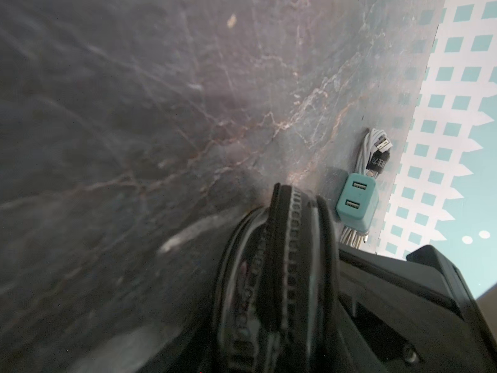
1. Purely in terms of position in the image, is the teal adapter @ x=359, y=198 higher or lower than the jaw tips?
higher
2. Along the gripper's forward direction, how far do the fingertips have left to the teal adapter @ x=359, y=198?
98mm
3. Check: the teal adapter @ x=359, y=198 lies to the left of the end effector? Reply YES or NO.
NO
